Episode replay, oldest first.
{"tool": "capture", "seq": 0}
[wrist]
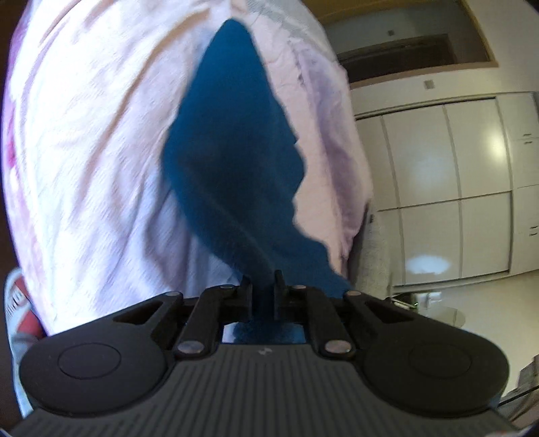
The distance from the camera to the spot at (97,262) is 161 mm.
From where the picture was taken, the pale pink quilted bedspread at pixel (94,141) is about 156 mm away.
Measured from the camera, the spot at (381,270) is 816 mm away.
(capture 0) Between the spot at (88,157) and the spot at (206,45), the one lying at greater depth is the spot at (206,45).
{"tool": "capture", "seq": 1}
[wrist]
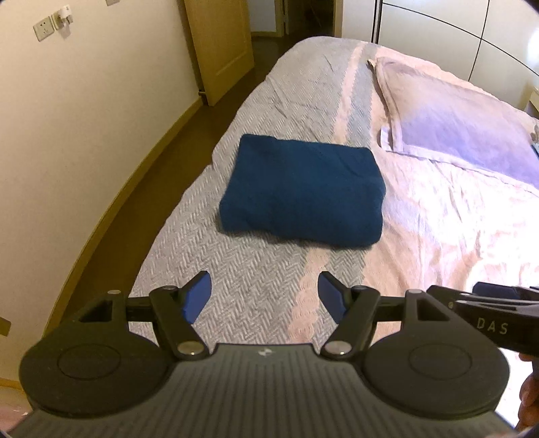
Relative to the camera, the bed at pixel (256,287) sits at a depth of 389 mm.
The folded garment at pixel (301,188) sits 453 mm from the camera.
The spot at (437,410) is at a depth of 34 mm.
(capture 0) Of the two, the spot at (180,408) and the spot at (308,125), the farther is the spot at (308,125).
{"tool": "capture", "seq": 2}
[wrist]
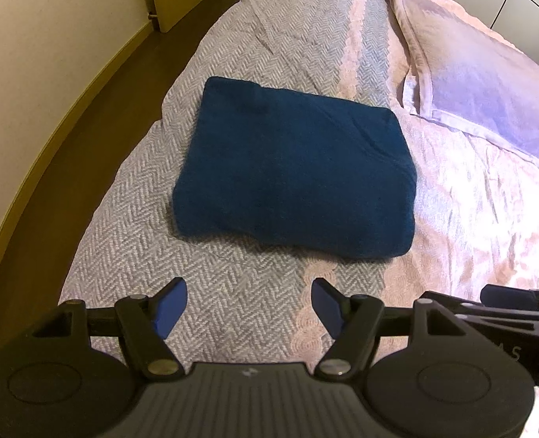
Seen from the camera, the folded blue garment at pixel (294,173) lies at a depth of 343 mm.
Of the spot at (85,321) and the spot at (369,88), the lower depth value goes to the spot at (85,321).
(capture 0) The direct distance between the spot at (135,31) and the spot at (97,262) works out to 217 mm.
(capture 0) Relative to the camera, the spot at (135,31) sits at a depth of 168 mm.
